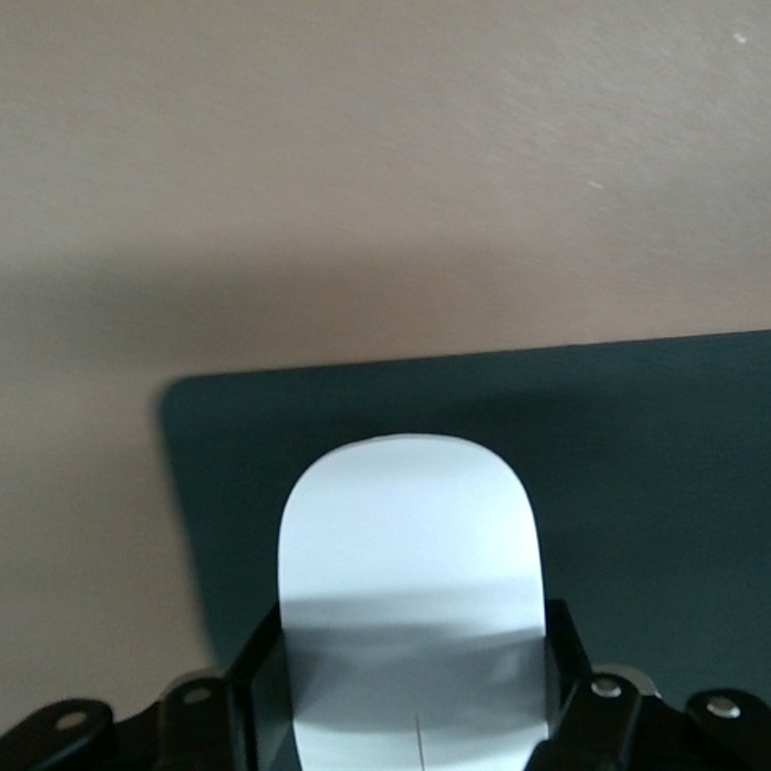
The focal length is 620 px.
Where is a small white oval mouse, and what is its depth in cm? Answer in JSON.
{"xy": [412, 595], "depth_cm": 14.6}
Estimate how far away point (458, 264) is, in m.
0.169
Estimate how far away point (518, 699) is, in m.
0.148
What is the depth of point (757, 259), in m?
0.174
